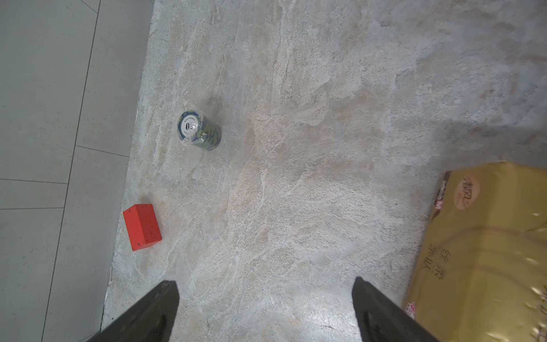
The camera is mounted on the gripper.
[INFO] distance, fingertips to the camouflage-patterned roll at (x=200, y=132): 189 millimetres
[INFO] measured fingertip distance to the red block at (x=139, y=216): 256 millimetres
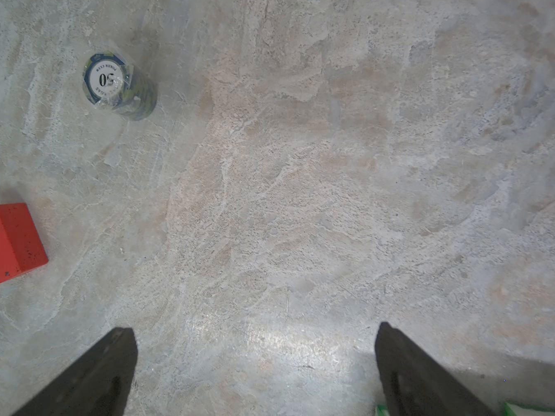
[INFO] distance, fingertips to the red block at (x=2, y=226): 248 millimetres
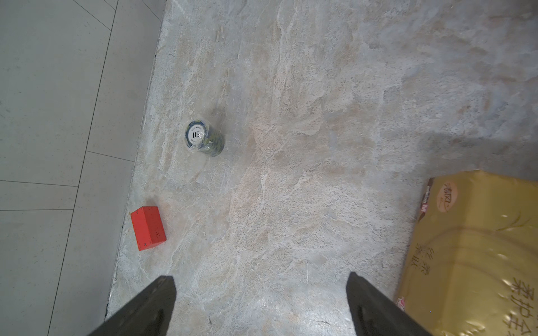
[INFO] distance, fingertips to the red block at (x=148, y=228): 255 millimetres
